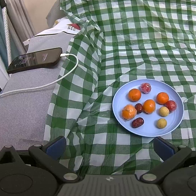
Q1. what's the gap in depth from the spot at [71, 103] to the spot at [183, 15]
(Unit: centimeters)
A1. 18.8cm

Q2. Does the gap between the lens and the spot at [29, 142] exceed 9.8cm? (yes/no)
A2. yes

Q3. Roughly how much farther back than the spot at [14, 63] is the spot at [159, 49]? (Unit: centimeters)
A3. 21.3cm

Q4. Between the phone located at [35, 59] and the checked cloth located at [169, 44], which is further from where the shot was taken?
A4. the checked cloth

Q5. Guess how far the spot at [23, 137] is from the lens. (Unit: centimeters)
A5. 20.2cm

